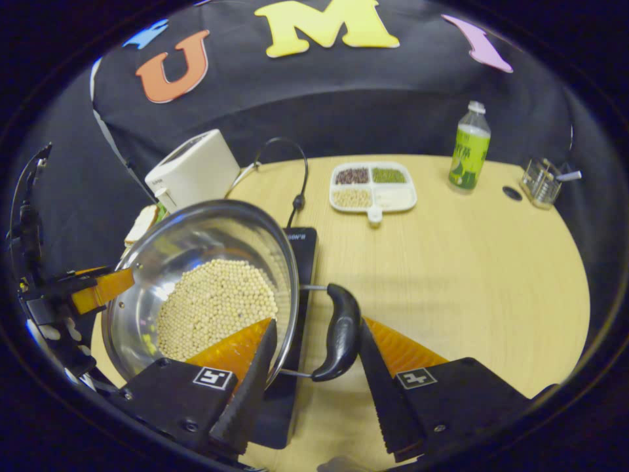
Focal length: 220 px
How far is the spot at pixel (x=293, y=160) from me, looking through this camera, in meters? 0.59
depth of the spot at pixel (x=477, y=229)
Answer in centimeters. 28
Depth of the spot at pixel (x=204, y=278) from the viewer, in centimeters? 25
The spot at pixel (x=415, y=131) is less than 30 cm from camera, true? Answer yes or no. no
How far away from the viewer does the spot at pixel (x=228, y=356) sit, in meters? 0.09
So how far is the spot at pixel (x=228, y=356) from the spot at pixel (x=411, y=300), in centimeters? 23
